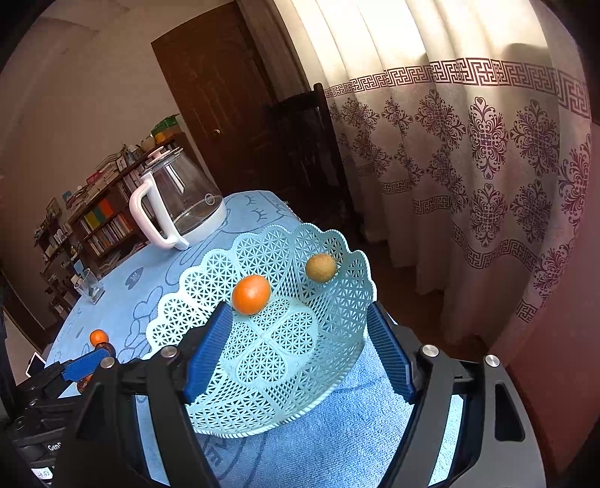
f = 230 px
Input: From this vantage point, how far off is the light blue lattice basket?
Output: 18.2 centimeters or so.
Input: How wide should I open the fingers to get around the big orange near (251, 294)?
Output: Maybe 3.6 centimeters.
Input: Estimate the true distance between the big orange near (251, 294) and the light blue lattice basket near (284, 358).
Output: It comes to 7.3 centimeters.
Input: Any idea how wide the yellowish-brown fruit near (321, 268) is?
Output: Around 2.8 centimeters, I'd say.
